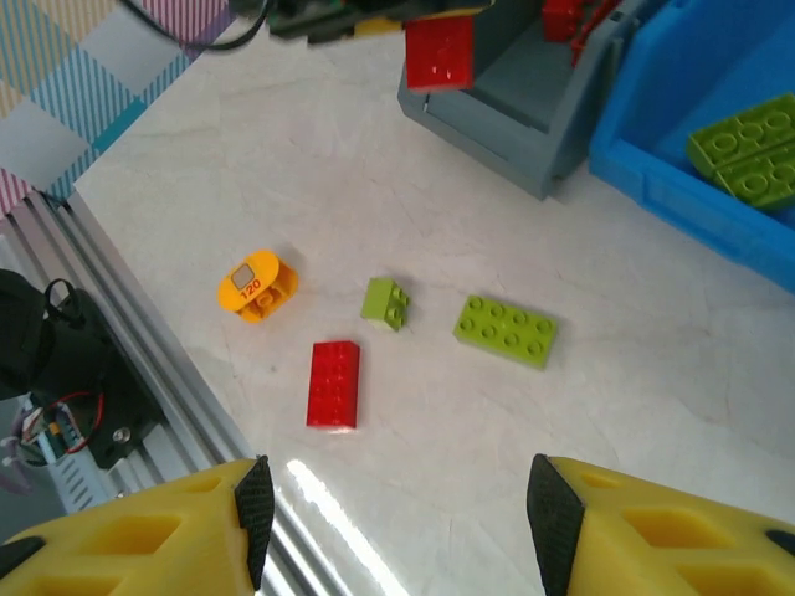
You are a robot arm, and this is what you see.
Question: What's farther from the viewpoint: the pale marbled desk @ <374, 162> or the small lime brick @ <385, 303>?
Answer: The pale marbled desk.

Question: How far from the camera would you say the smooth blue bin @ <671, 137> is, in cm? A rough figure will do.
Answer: About 35 centimeters.

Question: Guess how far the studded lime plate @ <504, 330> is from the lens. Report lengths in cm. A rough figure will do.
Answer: About 33 centimeters.

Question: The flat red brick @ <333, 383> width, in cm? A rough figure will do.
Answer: About 4 centimeters.

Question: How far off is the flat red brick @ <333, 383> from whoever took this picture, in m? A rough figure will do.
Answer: About 0.36 meters.

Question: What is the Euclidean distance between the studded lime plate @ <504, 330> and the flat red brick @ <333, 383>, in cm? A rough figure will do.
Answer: About 13 centimeters.

